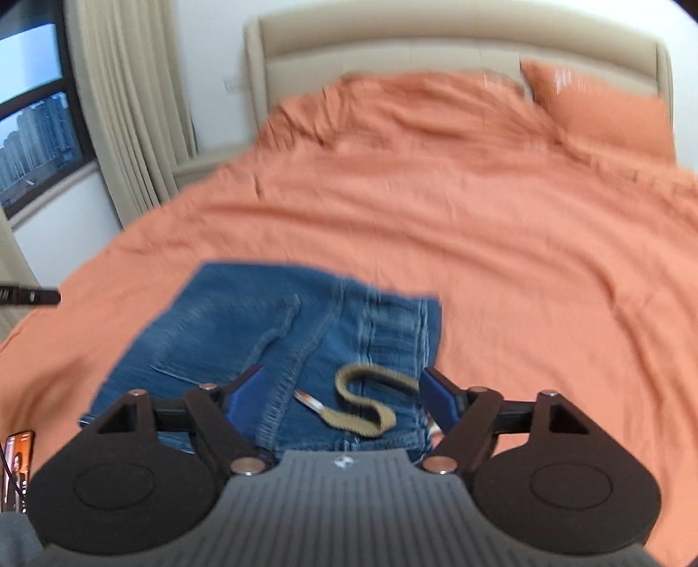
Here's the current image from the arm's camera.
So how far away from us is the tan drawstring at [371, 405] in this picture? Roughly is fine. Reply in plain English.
The depth of the tan drawstring at [371, 405] is 21 cm.
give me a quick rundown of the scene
A black gripper is over a bed with rumpled orange bedding, facing a folded piece of blue denim with a tan cord on top. Behind it are a pale headboard and an orange pillow. On the left there's a curtain and a window with tall buildings outside.
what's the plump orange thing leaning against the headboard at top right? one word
Pillow
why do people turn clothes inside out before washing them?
It helps protect the outer side from fading and wear.
